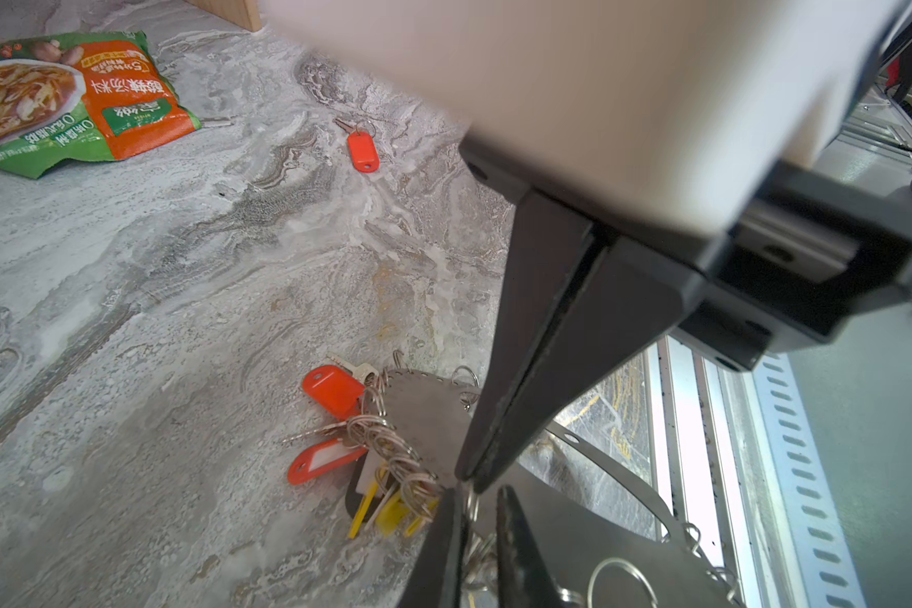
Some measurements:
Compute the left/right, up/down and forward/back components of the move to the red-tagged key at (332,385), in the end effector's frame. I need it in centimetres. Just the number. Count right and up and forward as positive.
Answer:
(-8.6, -4.5, 10.3)
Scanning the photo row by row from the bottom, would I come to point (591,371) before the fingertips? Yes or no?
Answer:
No
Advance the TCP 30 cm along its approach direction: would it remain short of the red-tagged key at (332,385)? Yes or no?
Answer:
No
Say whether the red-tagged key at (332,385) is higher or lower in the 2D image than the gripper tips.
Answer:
Higher
